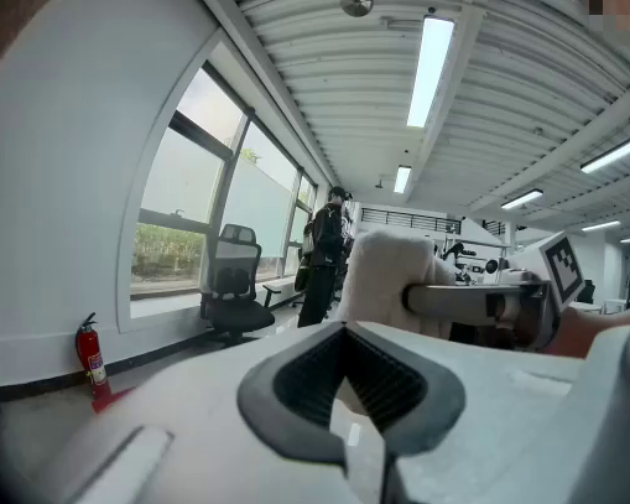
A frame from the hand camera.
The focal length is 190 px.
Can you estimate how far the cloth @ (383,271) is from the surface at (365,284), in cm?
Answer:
1.8 cm.
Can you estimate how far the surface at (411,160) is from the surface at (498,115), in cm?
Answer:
165.6 cm.
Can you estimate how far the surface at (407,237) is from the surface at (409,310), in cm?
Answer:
6.5 cm.
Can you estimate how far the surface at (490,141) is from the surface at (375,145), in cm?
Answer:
177.4 cm.
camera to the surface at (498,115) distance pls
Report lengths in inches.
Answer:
46.6 in.
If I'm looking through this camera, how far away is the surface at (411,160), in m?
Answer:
2.795 m.
